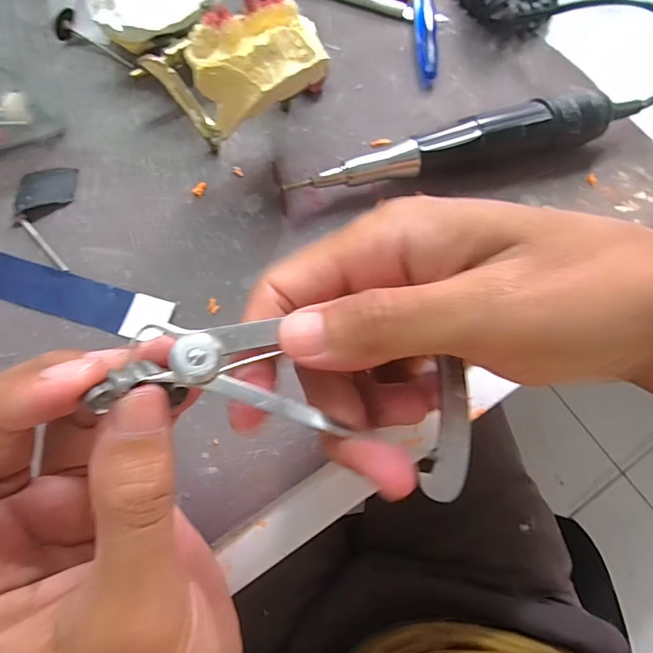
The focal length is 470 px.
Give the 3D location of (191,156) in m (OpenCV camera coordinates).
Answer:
(-0.071, -0.090, 0.239)

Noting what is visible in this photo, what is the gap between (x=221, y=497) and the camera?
0.19 m

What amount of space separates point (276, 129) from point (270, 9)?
78mm

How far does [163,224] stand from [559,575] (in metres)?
0.46

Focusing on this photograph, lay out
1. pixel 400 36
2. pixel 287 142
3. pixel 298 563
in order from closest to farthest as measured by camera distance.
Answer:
pixel 287 142 < pixel 400 36 < pixel 298 563

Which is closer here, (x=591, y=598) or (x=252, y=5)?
(x=252, y=5)

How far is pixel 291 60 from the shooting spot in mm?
174

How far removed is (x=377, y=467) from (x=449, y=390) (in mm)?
36

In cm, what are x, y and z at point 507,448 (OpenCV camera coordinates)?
(18.3, 12.3, 48.7)

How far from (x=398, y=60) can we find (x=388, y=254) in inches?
7.76

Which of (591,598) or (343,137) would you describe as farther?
(591,598)

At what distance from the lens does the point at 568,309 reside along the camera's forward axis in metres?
0.11

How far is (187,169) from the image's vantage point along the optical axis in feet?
0.78

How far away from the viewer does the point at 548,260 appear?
0.386 ft

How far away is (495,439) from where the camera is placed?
0.48 meters

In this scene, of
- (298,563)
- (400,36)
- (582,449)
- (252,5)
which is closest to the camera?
(252,5)

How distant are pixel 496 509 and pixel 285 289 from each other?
40.4 cm

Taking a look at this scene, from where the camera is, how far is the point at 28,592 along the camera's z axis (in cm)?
11.8

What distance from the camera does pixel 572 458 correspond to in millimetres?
1078

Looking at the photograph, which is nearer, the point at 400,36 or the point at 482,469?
the point at 400,36

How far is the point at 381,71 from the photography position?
26.7 cm

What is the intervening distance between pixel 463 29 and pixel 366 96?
83 millimetres

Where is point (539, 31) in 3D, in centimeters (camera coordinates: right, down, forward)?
(13.0, -18.1, 28.4)
